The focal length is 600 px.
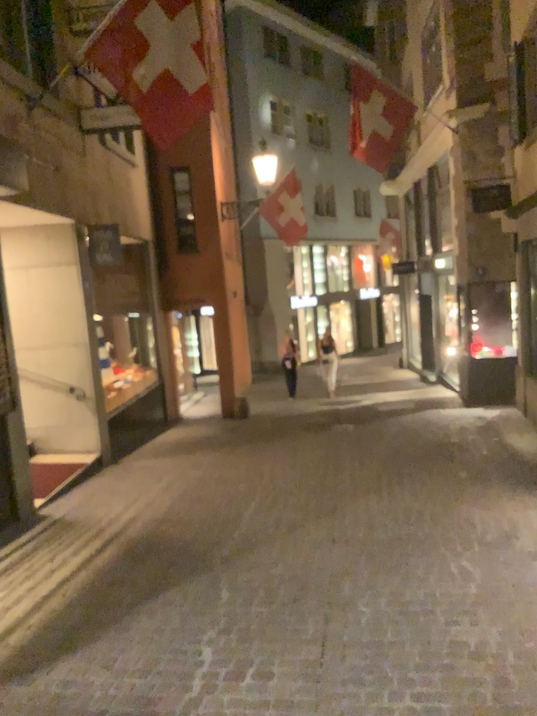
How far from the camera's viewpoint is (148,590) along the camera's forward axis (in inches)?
148

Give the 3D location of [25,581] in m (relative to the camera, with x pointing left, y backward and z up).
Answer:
(1.60, -3.98, -1.53)

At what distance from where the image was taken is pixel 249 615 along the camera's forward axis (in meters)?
3.35

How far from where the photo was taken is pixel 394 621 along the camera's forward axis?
3.17m

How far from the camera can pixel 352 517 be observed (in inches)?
195

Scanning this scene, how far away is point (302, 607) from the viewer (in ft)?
11.2

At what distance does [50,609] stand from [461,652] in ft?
7.59

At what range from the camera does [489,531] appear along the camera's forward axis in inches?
172

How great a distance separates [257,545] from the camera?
447cm

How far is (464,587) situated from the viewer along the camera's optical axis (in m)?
3.52

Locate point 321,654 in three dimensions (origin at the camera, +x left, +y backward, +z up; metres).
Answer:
(-0.26, -2.89, -1.46)

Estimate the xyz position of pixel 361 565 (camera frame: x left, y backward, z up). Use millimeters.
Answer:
(-612, -3953, -1407)

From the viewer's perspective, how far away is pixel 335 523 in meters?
4.85

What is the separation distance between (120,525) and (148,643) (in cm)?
195
